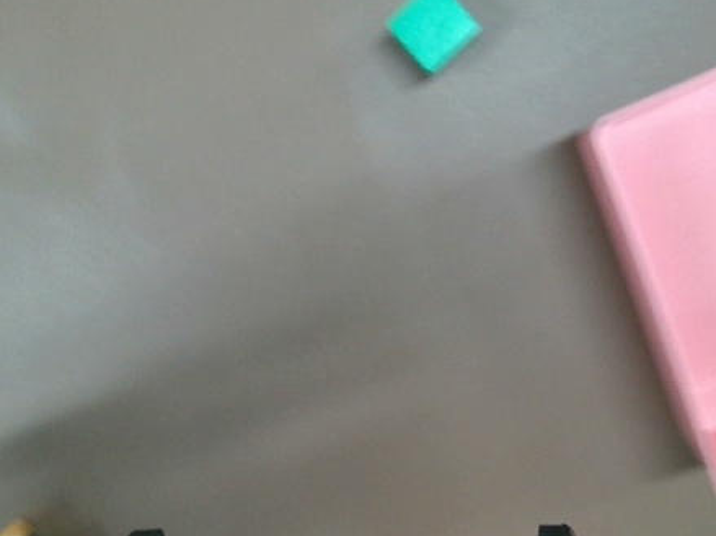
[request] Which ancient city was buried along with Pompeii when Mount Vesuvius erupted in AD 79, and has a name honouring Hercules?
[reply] Herculaneum
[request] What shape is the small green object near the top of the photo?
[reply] A cube
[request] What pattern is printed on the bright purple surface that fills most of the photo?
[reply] The surface is plain grey, not purple
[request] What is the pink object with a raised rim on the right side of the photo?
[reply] It appears to be a shallow pink tray or bin.
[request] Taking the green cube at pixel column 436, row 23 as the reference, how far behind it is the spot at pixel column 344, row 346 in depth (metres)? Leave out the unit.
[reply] 0.103
